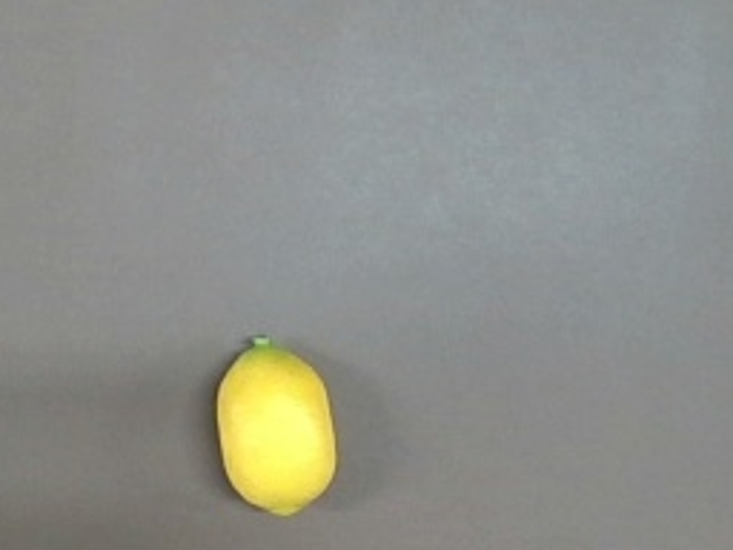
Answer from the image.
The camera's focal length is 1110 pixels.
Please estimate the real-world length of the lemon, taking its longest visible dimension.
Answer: Somewhere around 3.6 in.
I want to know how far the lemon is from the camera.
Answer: That's 21.7 in.
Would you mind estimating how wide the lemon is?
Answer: Somewhere near 2.2 in.
